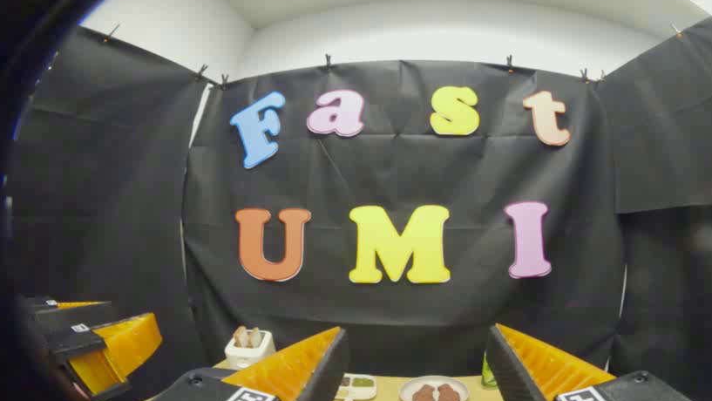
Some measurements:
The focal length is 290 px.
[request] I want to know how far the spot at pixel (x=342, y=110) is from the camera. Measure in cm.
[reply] 108.8cm.
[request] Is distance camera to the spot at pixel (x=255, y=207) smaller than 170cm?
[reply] Yes.
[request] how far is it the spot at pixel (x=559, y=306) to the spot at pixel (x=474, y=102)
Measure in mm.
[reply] 993mm.
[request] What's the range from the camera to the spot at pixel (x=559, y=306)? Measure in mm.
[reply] 759mm.
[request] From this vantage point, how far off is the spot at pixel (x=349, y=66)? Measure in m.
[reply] 1.124m.
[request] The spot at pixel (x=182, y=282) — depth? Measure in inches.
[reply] 35.4in.
